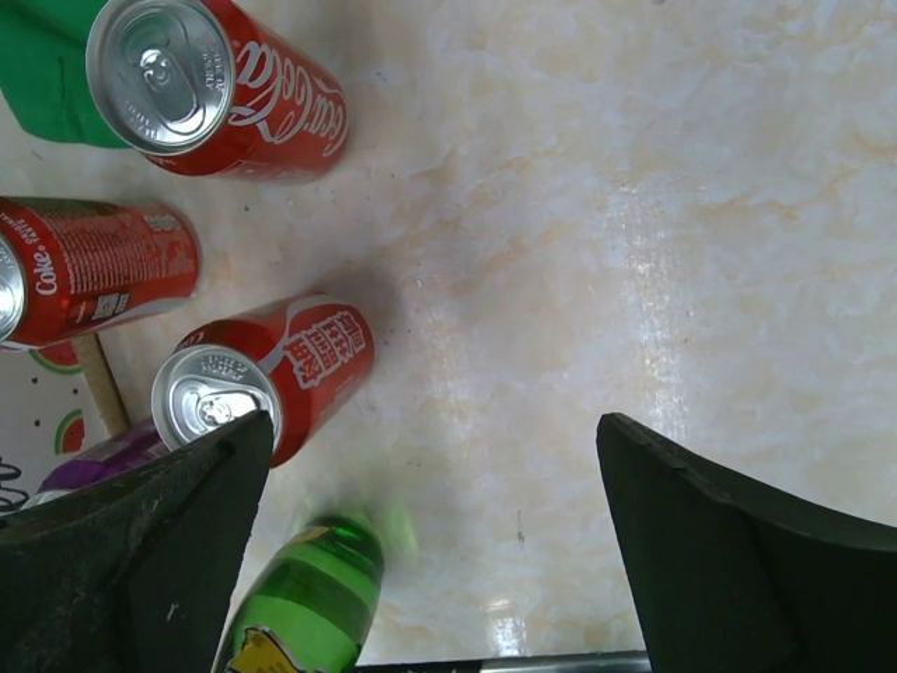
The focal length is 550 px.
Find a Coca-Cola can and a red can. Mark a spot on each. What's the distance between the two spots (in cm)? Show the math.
Coca-Cola can: pixel (290, 358), depth ≈ 21.5 cm
Red can: pixel (86, 265), depth ≈ 23.1 cm
Gap in the image plane ≈ 10.0 cm
Depth gap = 23.1 - 21.5 = 1.6 cm
Straight-line distance = sqrt(gap in the image plane^2 + depth gap^2) = sqrt(10.0^2 + 1.6^2) = 10.1 cm
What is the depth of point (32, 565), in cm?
6.2
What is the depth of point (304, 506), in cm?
34.6
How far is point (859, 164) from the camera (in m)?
0.262
